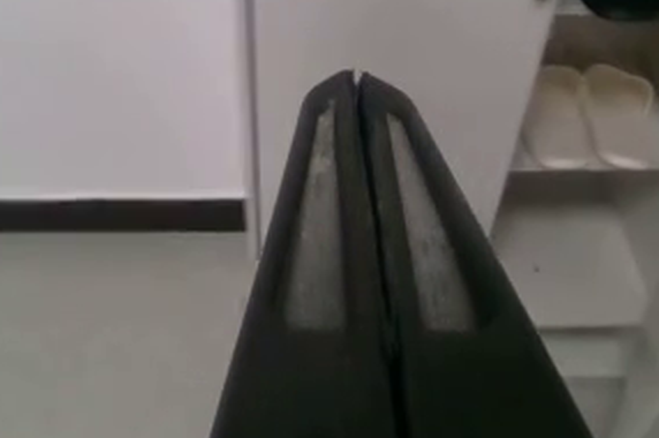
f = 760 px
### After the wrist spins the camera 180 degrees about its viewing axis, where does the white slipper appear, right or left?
left

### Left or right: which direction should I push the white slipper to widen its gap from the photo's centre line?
right

